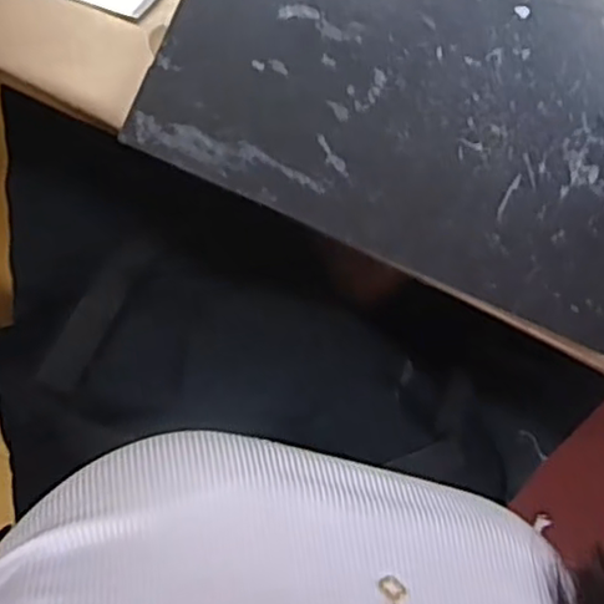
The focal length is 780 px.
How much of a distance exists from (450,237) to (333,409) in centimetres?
12.2

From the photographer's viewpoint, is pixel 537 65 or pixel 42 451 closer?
pixel 537 65

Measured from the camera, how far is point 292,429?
0.448 meters

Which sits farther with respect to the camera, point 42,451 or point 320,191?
point 42,451

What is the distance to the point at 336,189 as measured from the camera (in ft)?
1.320

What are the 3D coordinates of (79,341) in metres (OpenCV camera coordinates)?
(-0.131, 0.021, 0.474)

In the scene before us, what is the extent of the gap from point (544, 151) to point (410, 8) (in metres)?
0.104

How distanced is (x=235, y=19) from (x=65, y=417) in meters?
0.240

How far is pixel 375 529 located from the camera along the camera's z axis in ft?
1.011

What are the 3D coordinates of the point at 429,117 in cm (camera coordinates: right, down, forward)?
(6.6, -9.6, 39.6)

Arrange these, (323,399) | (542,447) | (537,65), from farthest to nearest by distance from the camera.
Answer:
1. (542,447)
2. (323,399)
3. (537,65)

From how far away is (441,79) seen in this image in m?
0.391

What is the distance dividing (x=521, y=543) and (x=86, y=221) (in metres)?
0.331

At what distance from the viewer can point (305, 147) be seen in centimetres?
39.7

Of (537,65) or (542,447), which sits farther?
(542,447)

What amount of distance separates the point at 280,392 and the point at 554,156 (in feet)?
0.658

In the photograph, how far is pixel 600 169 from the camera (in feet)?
1.338

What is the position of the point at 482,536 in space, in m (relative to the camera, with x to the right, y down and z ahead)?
(0.072, 0.090, 0.327)

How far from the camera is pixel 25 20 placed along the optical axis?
39.3cm

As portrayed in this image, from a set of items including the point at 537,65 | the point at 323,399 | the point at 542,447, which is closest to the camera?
the point at 537,65

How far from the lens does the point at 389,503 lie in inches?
12.80

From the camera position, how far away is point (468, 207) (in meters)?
0.409

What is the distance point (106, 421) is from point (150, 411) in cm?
2.5
